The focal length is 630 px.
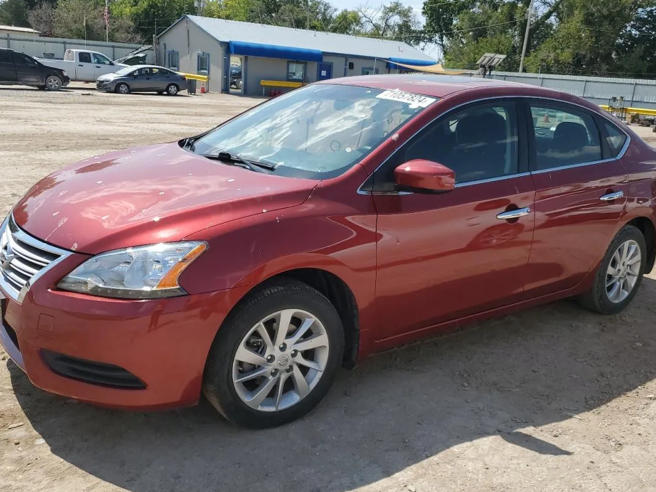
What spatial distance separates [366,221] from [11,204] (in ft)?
17.5

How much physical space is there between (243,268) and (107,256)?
58 centimetres

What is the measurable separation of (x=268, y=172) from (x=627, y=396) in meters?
2.56

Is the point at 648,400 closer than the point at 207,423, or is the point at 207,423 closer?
the point at 207,423

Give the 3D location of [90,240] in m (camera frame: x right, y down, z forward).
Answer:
(-1.04, -0.02, 2.77)

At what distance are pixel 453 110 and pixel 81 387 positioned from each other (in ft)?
8.27

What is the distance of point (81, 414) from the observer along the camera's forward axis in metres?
3.16

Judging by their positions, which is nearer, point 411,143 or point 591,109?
point 411,143

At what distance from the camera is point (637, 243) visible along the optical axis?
16.3ft

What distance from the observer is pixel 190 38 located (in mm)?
43393

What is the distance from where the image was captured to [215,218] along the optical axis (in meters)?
2.86

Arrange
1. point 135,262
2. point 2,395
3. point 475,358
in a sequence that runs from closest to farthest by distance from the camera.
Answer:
point 135,262
point 2,395
point 475,358

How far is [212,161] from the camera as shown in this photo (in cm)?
368

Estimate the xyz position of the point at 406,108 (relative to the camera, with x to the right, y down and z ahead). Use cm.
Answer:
(47, -82, 372)

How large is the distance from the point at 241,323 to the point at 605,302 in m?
3.31

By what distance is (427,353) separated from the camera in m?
4.14

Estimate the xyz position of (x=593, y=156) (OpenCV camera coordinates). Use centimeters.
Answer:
(195, -66, 457)

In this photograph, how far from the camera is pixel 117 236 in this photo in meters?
2.76

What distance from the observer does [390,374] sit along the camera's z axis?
383 centimetres

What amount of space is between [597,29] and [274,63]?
100ft

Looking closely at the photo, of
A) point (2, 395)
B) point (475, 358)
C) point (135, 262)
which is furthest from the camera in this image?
point (475, 358)

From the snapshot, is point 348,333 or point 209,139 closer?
point 348,333

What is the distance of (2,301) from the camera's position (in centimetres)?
294
